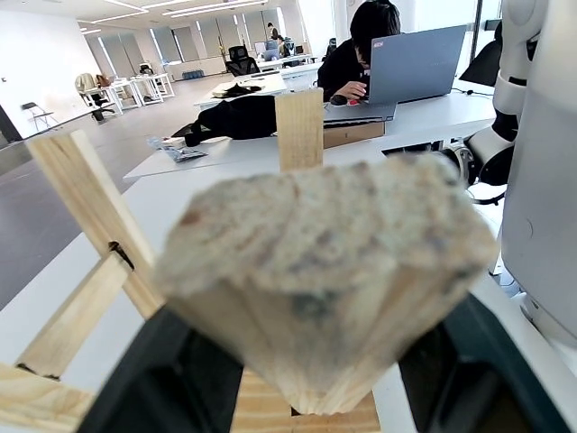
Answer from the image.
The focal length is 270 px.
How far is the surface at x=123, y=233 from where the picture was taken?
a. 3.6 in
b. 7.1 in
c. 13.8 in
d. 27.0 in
b.
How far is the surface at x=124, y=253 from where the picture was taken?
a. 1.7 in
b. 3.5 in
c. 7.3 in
c.
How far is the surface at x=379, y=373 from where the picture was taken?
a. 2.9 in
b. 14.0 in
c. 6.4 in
a.
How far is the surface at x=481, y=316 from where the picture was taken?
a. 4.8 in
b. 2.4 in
b.
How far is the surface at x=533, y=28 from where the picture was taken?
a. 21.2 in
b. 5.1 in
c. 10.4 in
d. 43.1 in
c.
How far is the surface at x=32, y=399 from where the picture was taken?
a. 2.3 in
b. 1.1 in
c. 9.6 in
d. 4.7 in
d.
